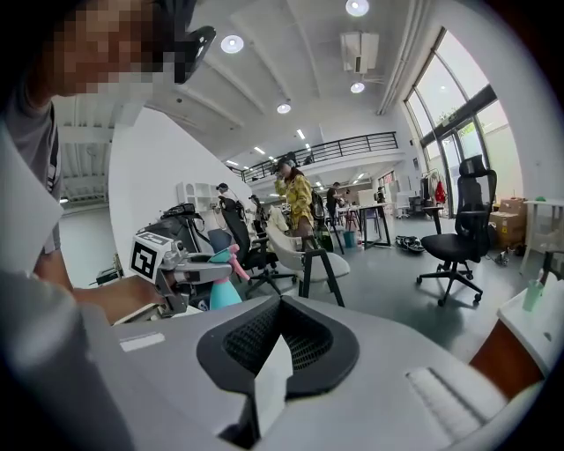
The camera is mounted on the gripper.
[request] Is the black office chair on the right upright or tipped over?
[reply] It's standing upright on its base.
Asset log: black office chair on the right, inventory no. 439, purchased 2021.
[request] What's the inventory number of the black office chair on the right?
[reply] No. 439
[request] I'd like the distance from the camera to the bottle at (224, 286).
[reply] 0.8 ft
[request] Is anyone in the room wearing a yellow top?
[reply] Yes, a person in the background.
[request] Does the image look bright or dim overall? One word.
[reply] Bright
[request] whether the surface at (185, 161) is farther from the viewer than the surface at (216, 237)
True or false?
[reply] true
